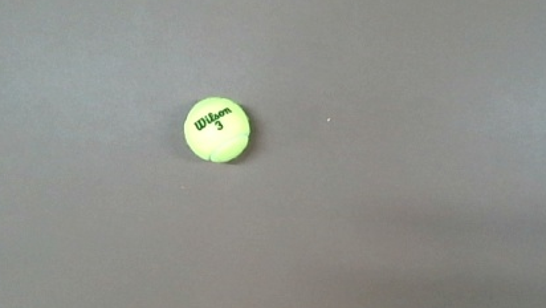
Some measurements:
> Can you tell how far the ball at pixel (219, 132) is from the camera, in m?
Estimated at 0.525 meters.
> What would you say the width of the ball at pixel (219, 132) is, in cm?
I'd put it at 7.0 centimeters.
